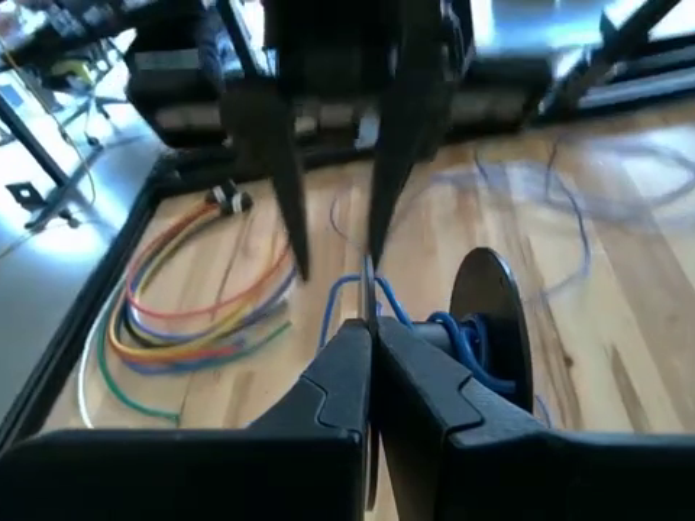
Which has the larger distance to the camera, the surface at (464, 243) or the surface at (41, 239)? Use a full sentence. Checking the surface at (464, 243) against the surface at (41, 239), the farther from the camera turns out to be the surface at (41, 239).
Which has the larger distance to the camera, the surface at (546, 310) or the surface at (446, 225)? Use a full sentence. Checking the surface at (546, 310) against the surface at (446, 225), the farther from the camera turns out to be the surface at (446, 225).
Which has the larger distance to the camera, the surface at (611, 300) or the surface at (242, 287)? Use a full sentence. Checking the surface at (611, 300) against the surface at (242, 287), the farther from the camera turns out to be the surface at (242, 287).
